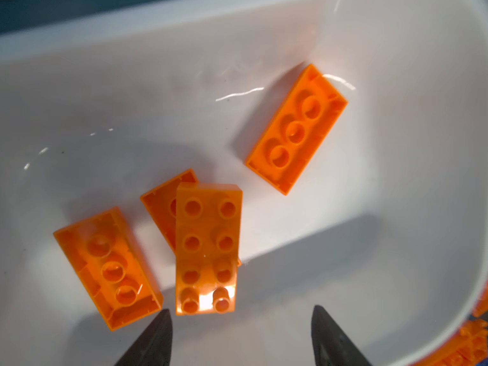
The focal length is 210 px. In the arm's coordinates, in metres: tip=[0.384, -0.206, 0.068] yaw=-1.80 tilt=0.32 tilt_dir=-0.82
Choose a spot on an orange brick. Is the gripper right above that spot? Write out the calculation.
Orange brick: pixel (96, 243)
Spot straight below the gripper: (231, 287)
Offset right in the image ≈ -0.072 m
Offset up in the image ≈ 0.018 m
Image right, in the arm's axes = (cos(yaw), sin(yaw)) = (cos(-1.80), sin(-1.80)) = (-0.227, -0.974)
Image up, in the arm's axes = (-sin(yaw), cos(yaw)) = (0.974, -0.227)
Move = offset right * image right + offset up * image up = -0.072 * (-0.227, -0.974) + 0.018 * (0.974, -0.227) = (0.034, 0.066) m
New position = tip + move = (0.384, -0.206) + (0.034, 0.066) = (0.418, -0.140) m
Distance to move = sqrt(0.034^2 + 0.066^2) = 0.074 m
Lined up (within 0.02 m)? 0.074 >= 0.02, so no
